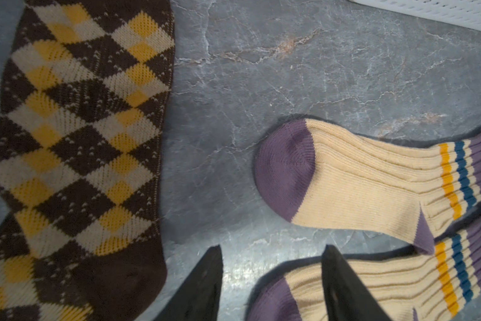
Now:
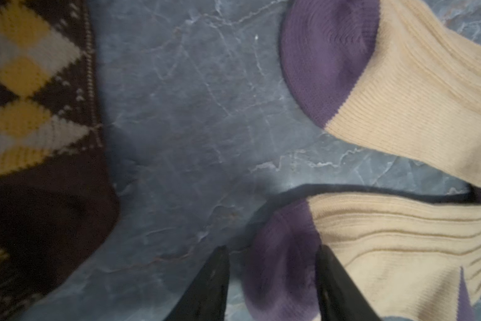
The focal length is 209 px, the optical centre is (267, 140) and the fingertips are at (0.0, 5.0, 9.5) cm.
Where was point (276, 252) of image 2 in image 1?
[266, 320]
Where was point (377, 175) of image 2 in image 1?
[340, 246]
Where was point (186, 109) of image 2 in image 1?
[210, 205]
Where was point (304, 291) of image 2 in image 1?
out of view
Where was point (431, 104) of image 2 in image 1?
[364, 189]
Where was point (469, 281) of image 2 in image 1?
[425, 319]
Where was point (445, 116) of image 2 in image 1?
[376, 195]
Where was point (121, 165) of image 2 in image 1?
[165, 244]
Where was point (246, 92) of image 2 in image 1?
[248, 192]
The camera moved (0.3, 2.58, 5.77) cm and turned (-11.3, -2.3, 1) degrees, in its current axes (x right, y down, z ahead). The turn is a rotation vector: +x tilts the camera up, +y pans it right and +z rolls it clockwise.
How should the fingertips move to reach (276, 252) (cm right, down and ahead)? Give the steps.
In image 1: (266, 320)
Lens distortion: small
With the camera's turn undone = (266, 320) rotated by (11.3, 2.3, -1) degrees = (276, 258)
Shift in y = 258 - 252 = 6 px, too small to triangulate
Estimated depth ≈ 10.1 cm
Right of the camera ≈ 0.4 cm
Down from the camera ≈ 5.1 cm
From the fingertips = (right, down, depth) - fingertips = (0.4, 5.1, 10.1) - (0.0, 5.0, 9.5) = (0.4, 0.1, 0.6) cm
Between the fingers? yes
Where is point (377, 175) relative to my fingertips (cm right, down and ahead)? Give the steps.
In image 1: (340, 246)
Lens distortion: small
With the camera's turn undone = (340, 246) rotated by (11.3, 2.3, -1) degrees = (345, 198)
Shift in x = 345 - 377 = -32 px
Pixels from centre = 345 - 267 = 78 px
Depth = (focal length × move right - pixels from centre × move ahead) / shift = (209 × 0.3 - 78 × 5.77) / (-32) = (62.7 - 450.06) / (-32) = -387.36 / (-32) = 12.1 cm
Right of the camera = (x - centre x) × depth / focal length = (377 - 267) × 12.1 / 209 = 6.4 cm
Down from the camera = (y - centre y) × depth / focal length = (175 - 140) × 12.1 / 209 = 2.0 cm
From the fingertips = (right, down, depth) - fingertips = (6.4, 2.0, 12.1) - (0.0, 5.0, 9.5) = (6.4, -3.0, 2.6) cm
Between the fingers? no
